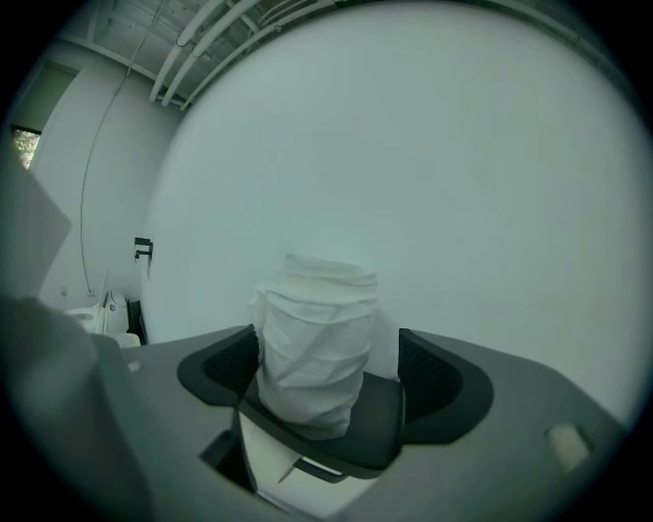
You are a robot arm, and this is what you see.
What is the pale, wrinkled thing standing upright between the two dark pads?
It looks like a crumpled white bag or a bundle of white cloth.

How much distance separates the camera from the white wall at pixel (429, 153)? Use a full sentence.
By my estimate, the white wall at pixel (429, 153) is 12.0 centimeters from the camera.

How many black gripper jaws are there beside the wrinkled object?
There are two black gripper jaws, one on each side.

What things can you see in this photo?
I can see a wrinkled white bundle, a dark gripper with two jaws, a grey surface, white walls, ceiling pipes, a hanging cord and part of a window.

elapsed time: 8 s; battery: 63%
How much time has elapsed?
8 seconds have elapsed.

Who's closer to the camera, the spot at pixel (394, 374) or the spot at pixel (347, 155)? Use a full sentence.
Of the spot at pixel (394, 374) and the spot at pixel (347, 155), the lower depth value goes to the spot at pixel (394, 374).

